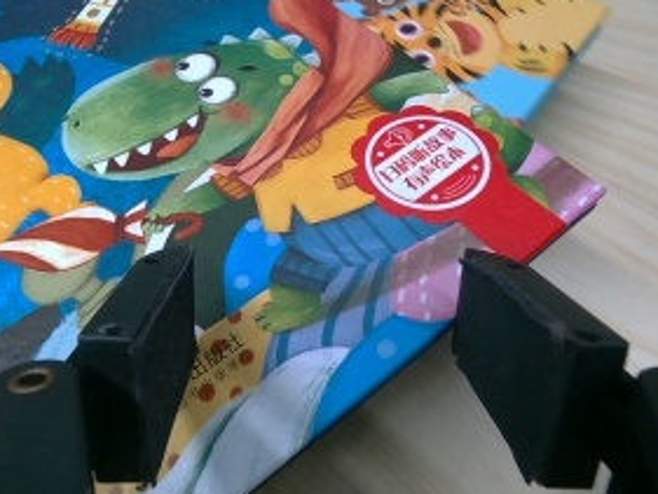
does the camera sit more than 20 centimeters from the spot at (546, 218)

No

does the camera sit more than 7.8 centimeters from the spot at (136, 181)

Yes

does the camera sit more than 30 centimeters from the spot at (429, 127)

No

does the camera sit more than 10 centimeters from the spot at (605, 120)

Yes

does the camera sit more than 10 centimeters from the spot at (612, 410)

No

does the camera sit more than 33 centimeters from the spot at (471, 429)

No

